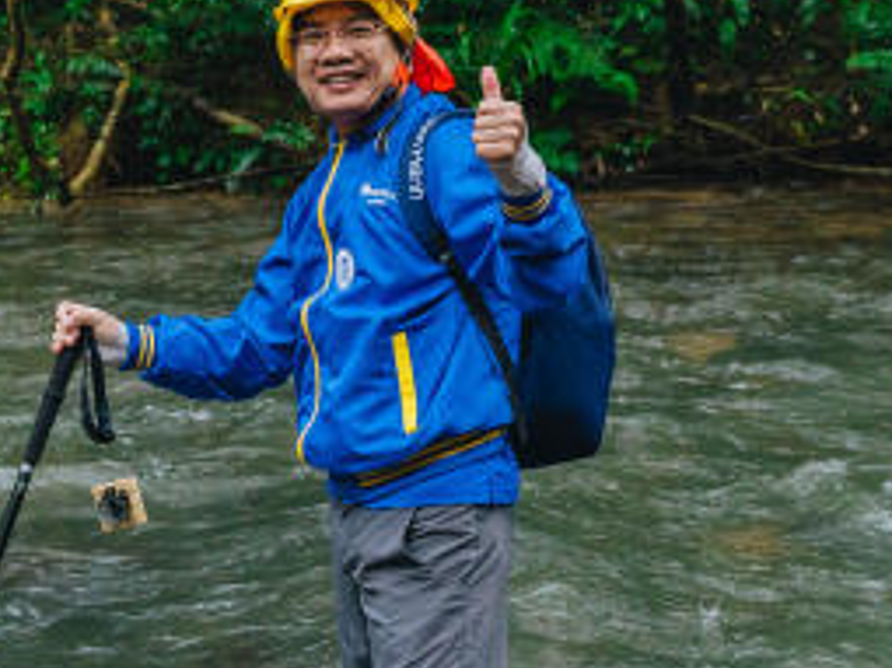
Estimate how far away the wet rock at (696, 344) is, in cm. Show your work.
Endpoints: (665, 344), (735, 344)
Actual size: about 35.6 cm
Size in the image = 735 - 665 = 70 px
Focal length: about 1990 px
Distance = focal length * actual size / size in the image = 1990 * 35.6 / 70 = 1012.1 cm
